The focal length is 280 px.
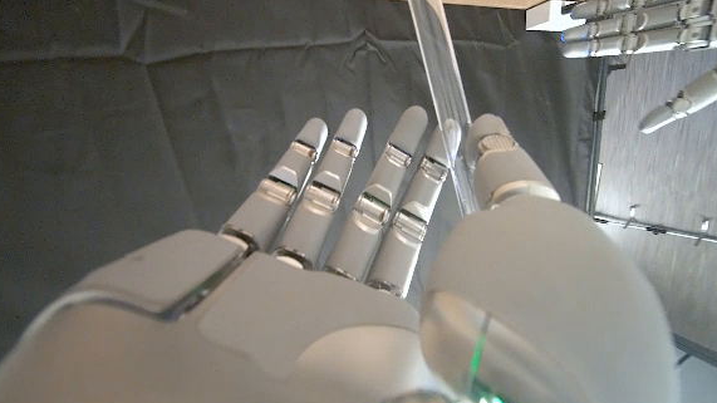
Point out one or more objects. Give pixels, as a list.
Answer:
- test tube (437, 70)

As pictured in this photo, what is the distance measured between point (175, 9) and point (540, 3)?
2.575ft

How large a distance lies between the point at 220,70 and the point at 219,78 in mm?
12

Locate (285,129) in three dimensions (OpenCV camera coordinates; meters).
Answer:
(-0.144, -0.132, 0.566)

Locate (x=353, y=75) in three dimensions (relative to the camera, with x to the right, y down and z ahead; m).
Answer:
(-0.009, -0.241, 0.585)

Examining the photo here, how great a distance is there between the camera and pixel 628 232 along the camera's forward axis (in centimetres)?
172.9

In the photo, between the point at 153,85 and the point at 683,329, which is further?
the point at 683,329

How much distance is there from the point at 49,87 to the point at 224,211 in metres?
0.295

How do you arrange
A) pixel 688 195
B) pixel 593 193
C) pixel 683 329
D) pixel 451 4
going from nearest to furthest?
1. pixel 451 4
2. pixel 593 193
3. pixel 688 195
4. pixel 683 329

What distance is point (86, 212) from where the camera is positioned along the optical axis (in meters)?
0.496

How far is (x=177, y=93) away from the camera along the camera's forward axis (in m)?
0.498

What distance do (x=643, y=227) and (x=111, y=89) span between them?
2.477m

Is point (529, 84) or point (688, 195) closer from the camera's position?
point (529, 84)

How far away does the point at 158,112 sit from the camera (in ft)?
1.626

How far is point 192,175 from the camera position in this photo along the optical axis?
0.533m

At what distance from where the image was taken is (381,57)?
1.948 ft

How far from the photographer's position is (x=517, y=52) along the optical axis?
27.95 inches

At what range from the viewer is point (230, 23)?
49.8cm
